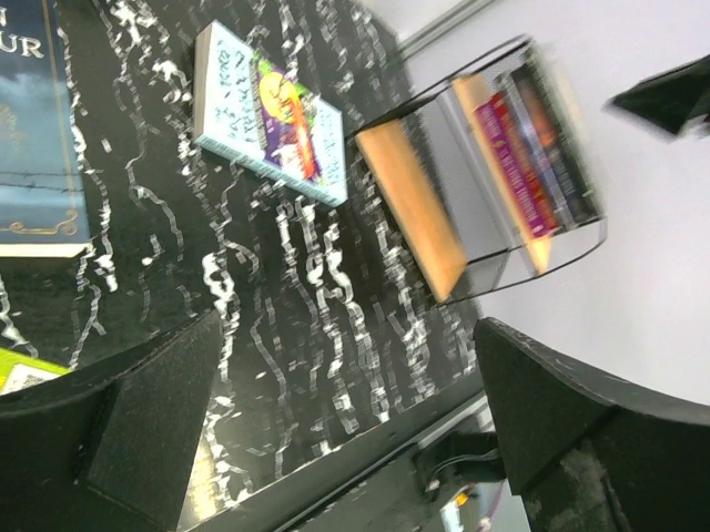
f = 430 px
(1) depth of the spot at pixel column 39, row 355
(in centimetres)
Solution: 25.9 cm
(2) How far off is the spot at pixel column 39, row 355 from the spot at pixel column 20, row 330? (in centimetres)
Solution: 1.8 cm
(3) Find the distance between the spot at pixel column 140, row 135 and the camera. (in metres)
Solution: 0.358 m
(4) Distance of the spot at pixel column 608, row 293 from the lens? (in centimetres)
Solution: 75.0 cm
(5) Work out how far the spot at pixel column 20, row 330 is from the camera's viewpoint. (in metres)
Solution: 0.255 m
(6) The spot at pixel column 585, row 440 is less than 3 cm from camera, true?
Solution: no
